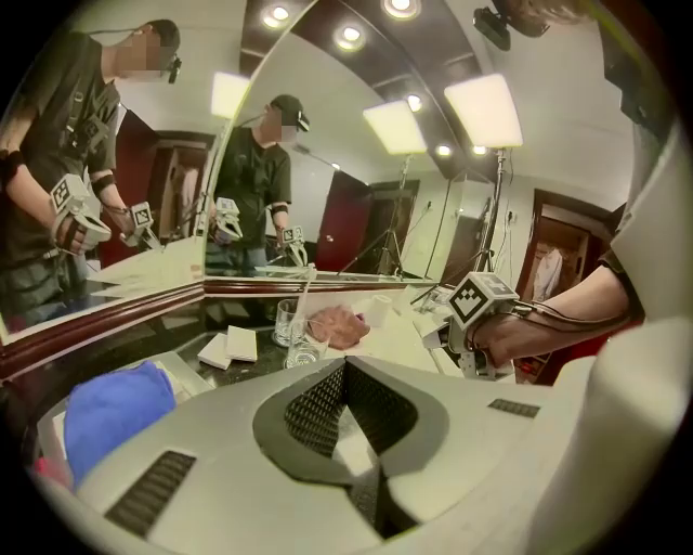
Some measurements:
Range to the point at column 317, row 163? No need to be exact. Write numbers in words. Answer: one hundred eighty centimetres
Which is more close to camera, the point at column 415, row 319 or the point at column 437, row 240? Answer: the point at column 415, row 319
What is the depth value of the point at column 489, row 265? No need to be exact. Write numbers in words. Answer: sixty-three centimetres
Measured from the camera, is the point at column 468, row 288 farther than the point at column 336, row 397? True or false? Answer: true
I need the actual distance from the point at column 468, row 288 to the point at column 489, row 265, not the on-screen one. No need to be exact. Write numbers in words. Answer: sixty-six centimetres
